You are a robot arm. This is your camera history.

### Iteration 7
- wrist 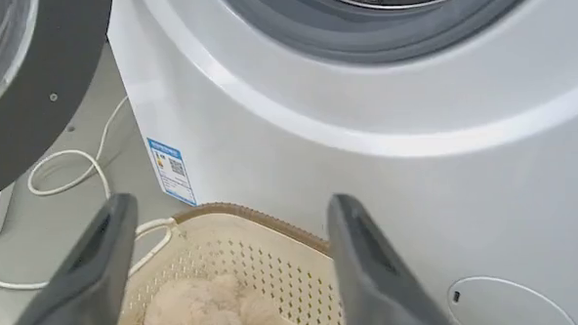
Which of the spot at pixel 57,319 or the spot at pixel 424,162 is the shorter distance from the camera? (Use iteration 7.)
spot at pixel 57,319
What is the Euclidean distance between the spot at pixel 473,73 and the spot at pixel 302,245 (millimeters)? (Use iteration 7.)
226

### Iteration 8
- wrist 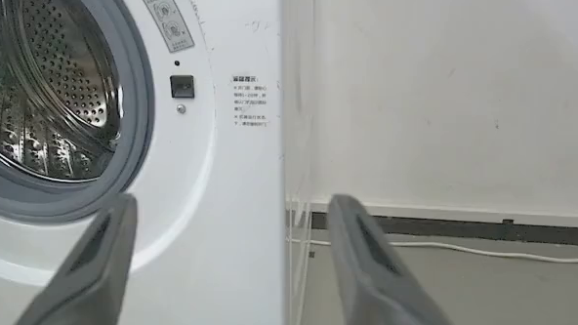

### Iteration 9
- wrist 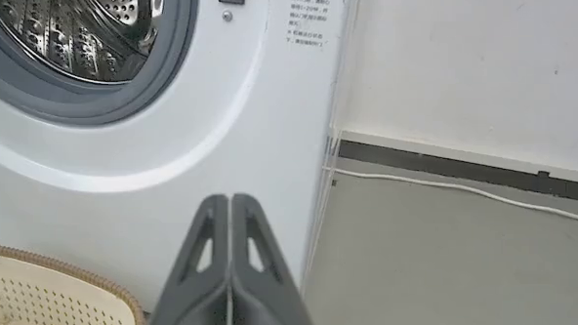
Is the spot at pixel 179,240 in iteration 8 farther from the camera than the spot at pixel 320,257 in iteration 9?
no
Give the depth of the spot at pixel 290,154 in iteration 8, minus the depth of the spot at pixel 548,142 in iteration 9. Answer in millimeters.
-484
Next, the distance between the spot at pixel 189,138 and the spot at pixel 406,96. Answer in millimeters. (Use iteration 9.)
594
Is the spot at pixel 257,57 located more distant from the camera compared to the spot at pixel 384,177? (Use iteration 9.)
no
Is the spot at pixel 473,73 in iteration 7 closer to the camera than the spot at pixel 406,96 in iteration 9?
yes
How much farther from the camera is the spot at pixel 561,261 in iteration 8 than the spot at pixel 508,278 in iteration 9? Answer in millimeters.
164
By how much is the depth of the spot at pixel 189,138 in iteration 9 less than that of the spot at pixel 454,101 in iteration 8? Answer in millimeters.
460
